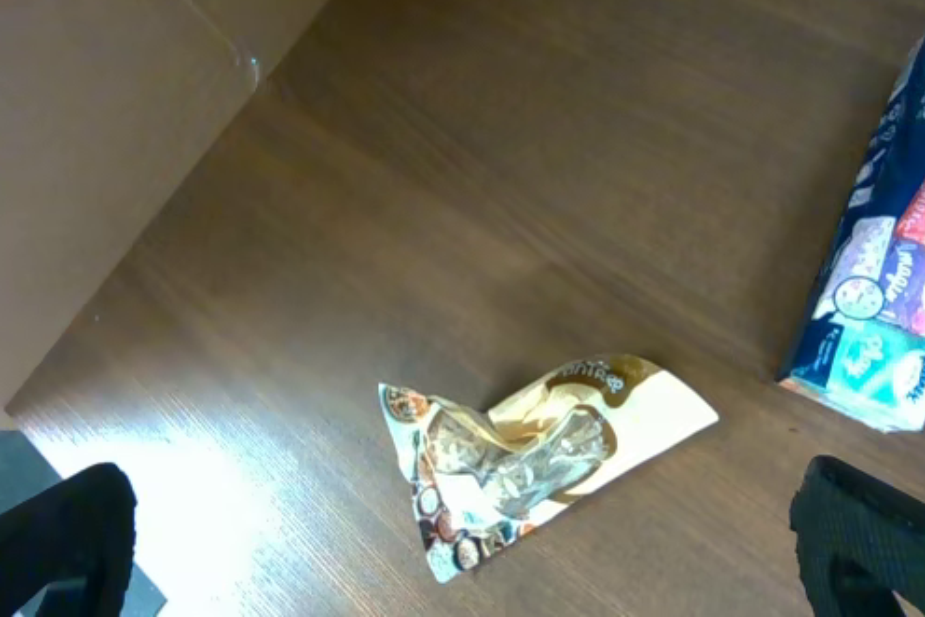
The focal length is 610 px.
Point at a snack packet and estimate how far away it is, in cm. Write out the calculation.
Location: (500, 466)
Opposite edges: (410, 484), (699, 397)
Size in pixels = √((699 - 410)² + (484 - 397)²) = 302 px
True size ≈ 19.9 cm
Distance from the camera = focal length · true size / size in pixels = 610 · 19.9 / 302 = 40.2 cm
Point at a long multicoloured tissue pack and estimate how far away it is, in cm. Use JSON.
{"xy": [866, 364], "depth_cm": 35.1}
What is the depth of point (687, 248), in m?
0.452
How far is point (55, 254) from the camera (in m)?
0.508
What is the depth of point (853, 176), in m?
0.440
